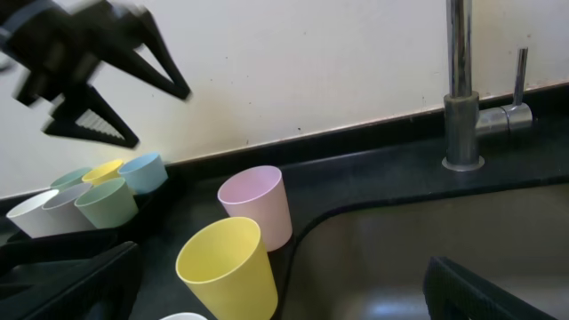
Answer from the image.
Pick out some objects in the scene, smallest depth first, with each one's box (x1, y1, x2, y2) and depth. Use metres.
- yellow cup: [176, 217, 277, 320], 0.284 m
- stainless steel sink: [282, 185, 569, 320], 0.308 m
- metal faucet: [442, 0, 533, 172], 0.356 m
- pink cup: [218, 165, 293, 252], 0.359 m
- green cup: [75, 178, 138, 228], 0.428 m
- white cup: [42, 183, 96, 236], 0.454 m
- white cup: [6, 189, 59, 238], 0.462 m
- black tray: [0, 168, 186, 260], 0.482 m
- blue cup: [118, 152, 168, 195], 0.497 m
- yellow cup: [82, 159, 124, 186], 0.566 m

